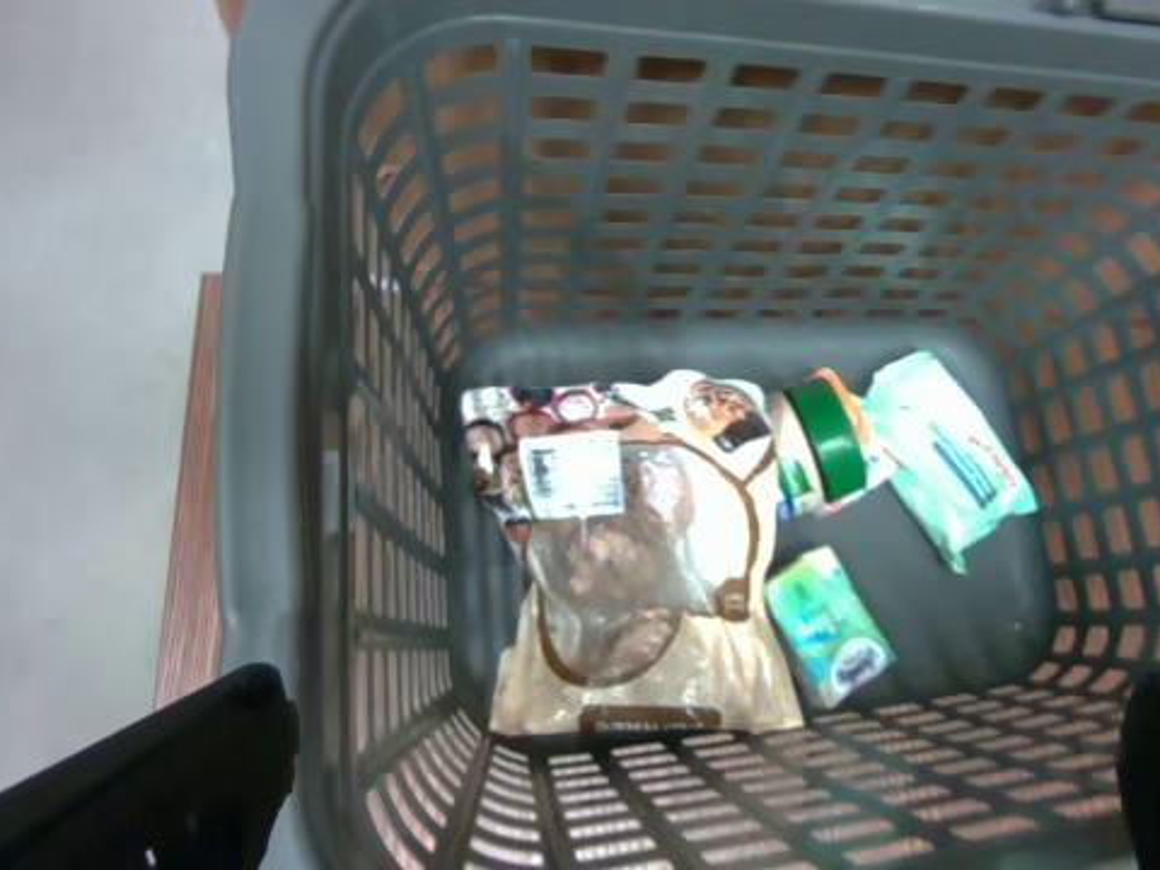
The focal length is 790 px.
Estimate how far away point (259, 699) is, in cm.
9.0
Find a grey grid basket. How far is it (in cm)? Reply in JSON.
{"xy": [1108, 194], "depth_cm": 38.8}
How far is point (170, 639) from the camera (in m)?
0.402
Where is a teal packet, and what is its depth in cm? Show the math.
Position in the image: (963, 486)
Edge pixels: (880, 370), (992, 527)
Size in the image = √((992 − 880)² + (527 − 370)²) = 193 px
Real size ≈ 11.7 cm
Distance from the camera = focal length × real size / size in the image = 790 × 11.7 / 193 = 47.9 cm
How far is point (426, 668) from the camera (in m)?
0.320
